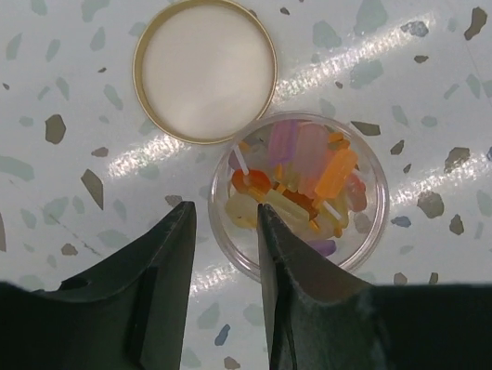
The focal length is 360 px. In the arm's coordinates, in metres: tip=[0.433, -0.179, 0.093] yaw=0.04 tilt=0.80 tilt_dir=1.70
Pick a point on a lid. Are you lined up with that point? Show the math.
Lid: pixel (205, 59)
Where the gripper would land, going straight down: (235, 195)
Error right in the image ≈ -0.022 m
Error up in the image ≈ 0.076 m
Image right, in the arm's axes = (cos(yaw), sin(yaw)) = (cos(0.04), sin(0.04)) = (0.999, 0.040)
Image up, in the arm's axes = (-sin(yaw), cos(yaw)) = (-0.040, 0.999)
Move = error right × image right + error up × image up = -0.022 × (0.999, 0.040) + 0.076 × (-0.040, 0.999) = (-0.025, 0.075) m
New position = tip + move = (0.433, -0.179) + (-0.025, 0.075) = (0.408, -0.104) m
Distance to move = √((-0.025)² + 0.075²) = 0.079 m
Lined up (within 0.02 m)? 0.079 ≥ 0.02, so no
